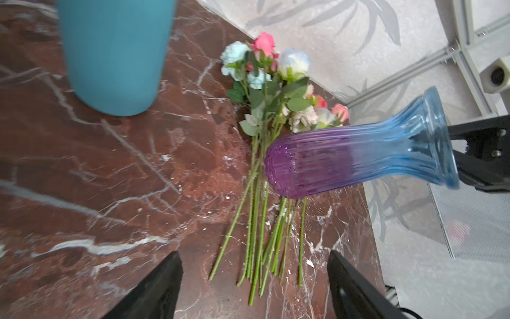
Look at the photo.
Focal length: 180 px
(1) Is the gripper pointing at the stem seen at x=254, y=173 tightly enough, meaning within 4 cm? Reply YES or NO.
Solution: NO
(2) What is the full left/right, up/down, forward/back move of the jaws toward the pale blue rose seen at x=255, y=81?
Solution: 0.9 cm right, 5.4 cm up, 36.1 cm forward
(3) Euclidean distance, fingertips → the blue vase seen at x=114, y=33?
Solution: 20.0 cm
(4) Along the approach axis only, how far from the fingertips to the stem seen at x=254, y=173?
Solution: 25.3 cm
